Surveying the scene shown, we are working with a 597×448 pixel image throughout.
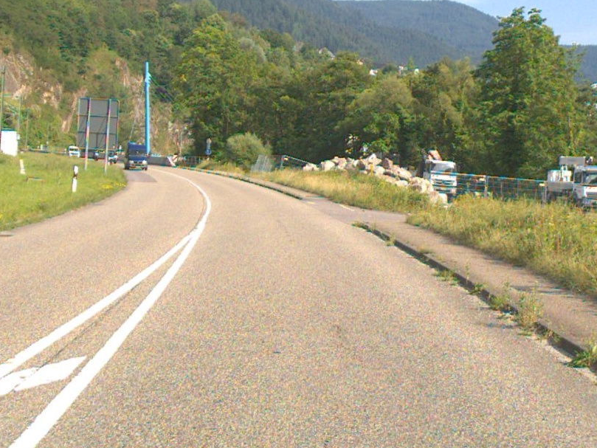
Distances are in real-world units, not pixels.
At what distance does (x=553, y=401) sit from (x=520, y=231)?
1283 centimetres

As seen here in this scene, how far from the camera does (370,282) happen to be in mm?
16706

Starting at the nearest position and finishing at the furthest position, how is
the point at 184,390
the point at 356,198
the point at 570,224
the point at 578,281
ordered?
the point at 184,390
the point at 578,281
the point at 570,224
the point at 356,198

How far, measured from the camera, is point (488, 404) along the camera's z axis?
813cm

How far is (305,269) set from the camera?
18.6m

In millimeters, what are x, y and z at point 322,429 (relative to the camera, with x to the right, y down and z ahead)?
(150, 1175, 7229)

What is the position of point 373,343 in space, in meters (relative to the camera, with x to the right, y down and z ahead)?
(0.69, 1.04, 10.87)

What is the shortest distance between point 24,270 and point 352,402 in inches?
409

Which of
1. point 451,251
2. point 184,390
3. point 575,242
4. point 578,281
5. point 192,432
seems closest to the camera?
point 192,432

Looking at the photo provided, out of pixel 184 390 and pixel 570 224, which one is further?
pixel 570 224

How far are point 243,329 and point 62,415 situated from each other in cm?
429

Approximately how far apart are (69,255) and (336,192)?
33.1 m

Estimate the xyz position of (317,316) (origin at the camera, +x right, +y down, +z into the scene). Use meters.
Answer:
(0.21, 0.94, 12.80)

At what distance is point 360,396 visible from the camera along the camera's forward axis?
8.36 metres

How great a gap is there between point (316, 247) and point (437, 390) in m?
15.2

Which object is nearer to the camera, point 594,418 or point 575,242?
point 594,418

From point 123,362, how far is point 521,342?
3755 mm

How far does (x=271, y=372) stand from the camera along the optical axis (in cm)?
937

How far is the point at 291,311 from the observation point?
43.4ft

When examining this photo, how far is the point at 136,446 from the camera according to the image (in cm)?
683

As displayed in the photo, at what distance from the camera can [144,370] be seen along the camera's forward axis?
366 inches

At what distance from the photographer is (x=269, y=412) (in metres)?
7.67

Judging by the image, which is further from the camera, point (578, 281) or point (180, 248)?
point (180, 248)
